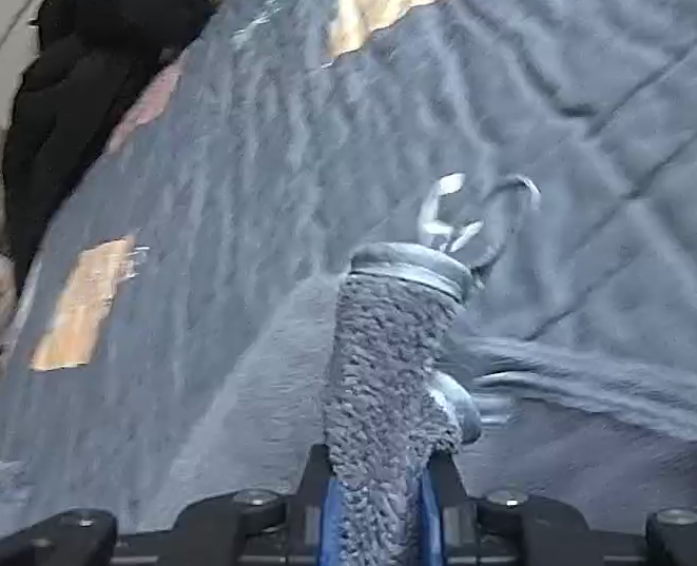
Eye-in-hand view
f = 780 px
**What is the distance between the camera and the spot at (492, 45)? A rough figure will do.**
approximately 50 centimetres

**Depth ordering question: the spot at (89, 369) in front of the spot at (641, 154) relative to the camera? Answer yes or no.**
no

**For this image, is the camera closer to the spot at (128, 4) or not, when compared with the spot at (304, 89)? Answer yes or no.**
no

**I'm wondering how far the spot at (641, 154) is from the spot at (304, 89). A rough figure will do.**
approximately 47 centimetres

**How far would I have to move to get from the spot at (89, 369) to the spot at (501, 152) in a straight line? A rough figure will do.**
approximately 53 centimetres

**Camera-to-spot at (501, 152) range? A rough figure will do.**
approximately 43 centimetres

